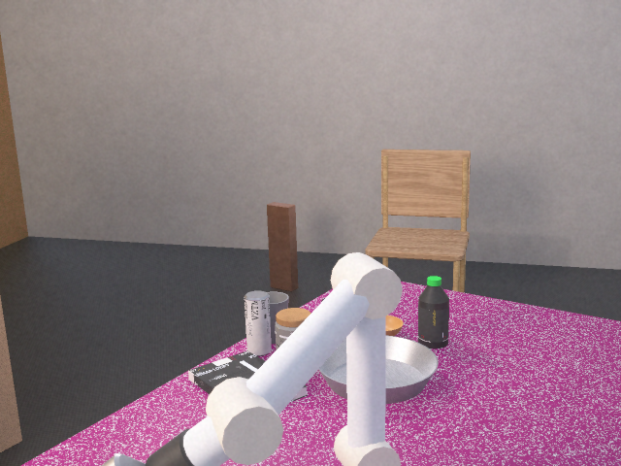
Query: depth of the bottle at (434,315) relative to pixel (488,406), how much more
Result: Roughly 0.7 ft.
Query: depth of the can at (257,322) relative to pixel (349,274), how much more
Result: Roughly 2.0 ft.
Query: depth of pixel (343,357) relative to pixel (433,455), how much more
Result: Roughly 1.1 ft.
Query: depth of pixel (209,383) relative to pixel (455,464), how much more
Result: Roughly 0.8 ft.
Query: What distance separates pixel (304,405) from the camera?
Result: Roughly 4.5 ft.
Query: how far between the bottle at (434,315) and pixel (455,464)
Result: Roughly 1.4 ft.
